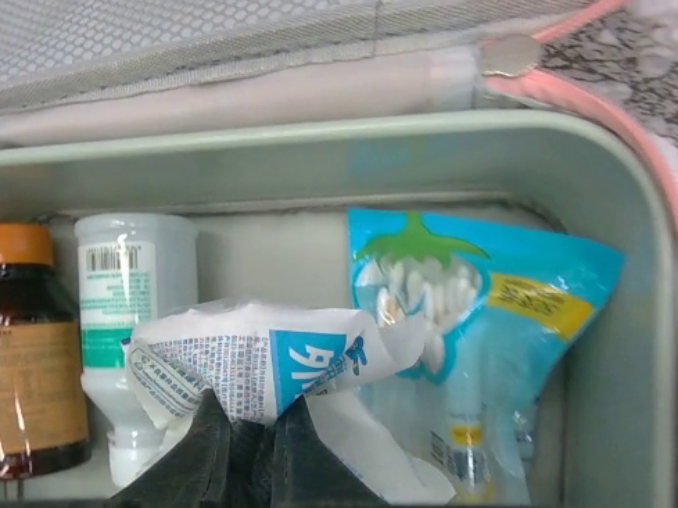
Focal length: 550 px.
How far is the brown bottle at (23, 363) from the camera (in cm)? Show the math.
Actual size ≈ 9.7 cm
Endpoints: (12, 224), (33, 475)
Size in pixels = √((33 − 12)² + (475 − 224)²) = 252 px
Distance from the camera = focal length × actual size ÷ size in pixels = 550 × 9.7 ÷ 252 = 21.2 cm
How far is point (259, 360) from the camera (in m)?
0.117
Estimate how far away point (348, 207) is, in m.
0.211
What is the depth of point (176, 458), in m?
0.097
